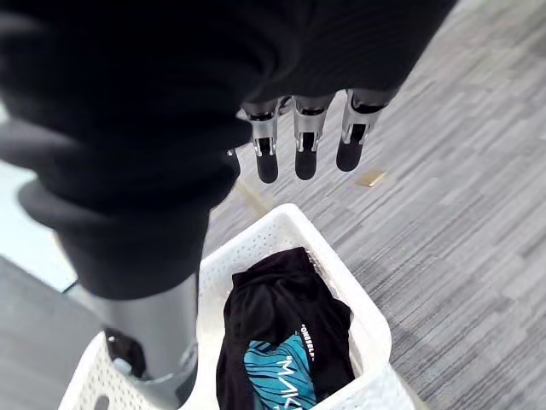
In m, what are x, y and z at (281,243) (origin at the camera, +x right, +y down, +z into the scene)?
(0.028, 0.035, 0.367)

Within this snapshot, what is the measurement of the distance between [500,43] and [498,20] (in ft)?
0.939

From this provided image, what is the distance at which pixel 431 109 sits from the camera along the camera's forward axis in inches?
46.16

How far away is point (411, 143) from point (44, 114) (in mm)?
1261

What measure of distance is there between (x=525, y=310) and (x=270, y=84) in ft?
2.381

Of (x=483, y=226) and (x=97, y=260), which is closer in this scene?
(x=97, y=260)

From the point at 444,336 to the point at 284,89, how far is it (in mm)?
698

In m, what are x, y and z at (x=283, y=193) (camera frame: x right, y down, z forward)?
(0.122, -0.129, 1.410)

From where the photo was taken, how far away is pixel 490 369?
19.57 inches

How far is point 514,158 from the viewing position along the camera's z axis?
0.773m

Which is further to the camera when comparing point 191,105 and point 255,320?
point 255,320

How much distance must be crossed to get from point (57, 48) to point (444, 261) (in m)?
0.831

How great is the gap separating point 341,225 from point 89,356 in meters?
0.842

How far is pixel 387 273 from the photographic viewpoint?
75.5 centimetres

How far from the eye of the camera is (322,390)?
24.6 cm

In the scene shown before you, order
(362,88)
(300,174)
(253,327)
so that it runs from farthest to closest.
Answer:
(253,327), (300,174), (362,88)

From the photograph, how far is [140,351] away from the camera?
67 millimetres

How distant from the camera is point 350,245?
2.959ft

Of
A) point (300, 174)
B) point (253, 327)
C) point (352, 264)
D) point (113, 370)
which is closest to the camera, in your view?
point (300, 174)

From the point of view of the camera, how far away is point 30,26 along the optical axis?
33 mm

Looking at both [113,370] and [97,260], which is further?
[113,370]

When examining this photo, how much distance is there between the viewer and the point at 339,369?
267mm

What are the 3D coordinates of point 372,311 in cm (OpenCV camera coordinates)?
(8.2, 6.8, 19.9)
